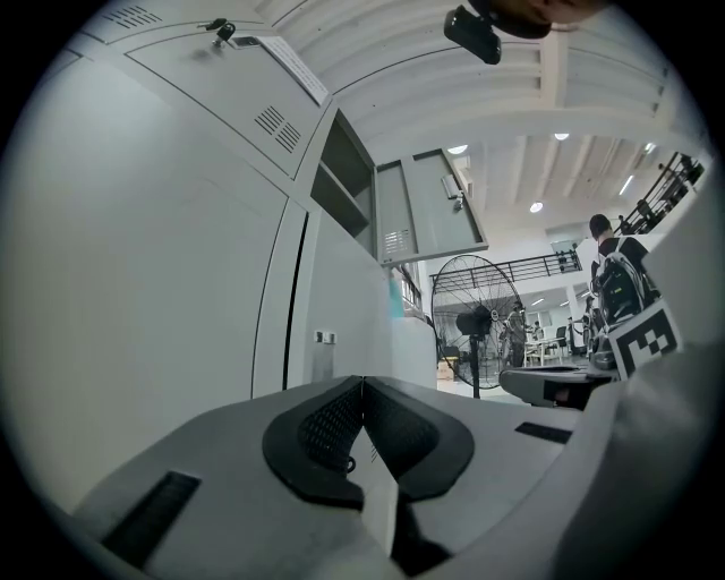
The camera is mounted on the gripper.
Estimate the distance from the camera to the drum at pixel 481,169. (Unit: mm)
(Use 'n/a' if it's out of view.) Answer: n/a
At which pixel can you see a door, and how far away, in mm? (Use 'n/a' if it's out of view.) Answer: 436,209, 390 millimeters
